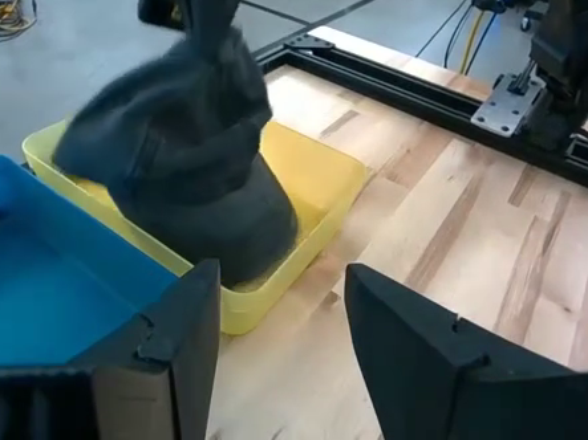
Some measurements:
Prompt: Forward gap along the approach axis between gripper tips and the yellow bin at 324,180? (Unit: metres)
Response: 0.295 metres ahead.

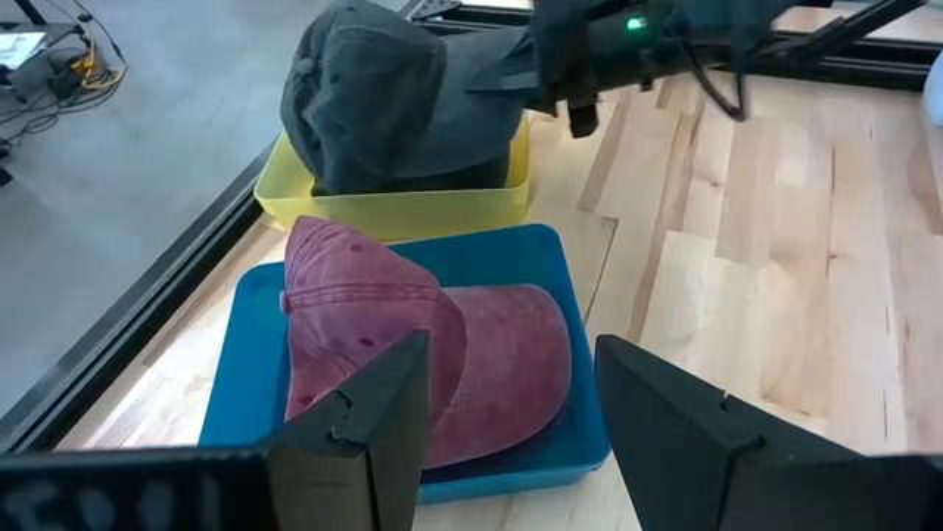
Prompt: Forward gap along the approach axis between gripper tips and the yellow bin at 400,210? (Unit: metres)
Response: 0.323 metres ahead.

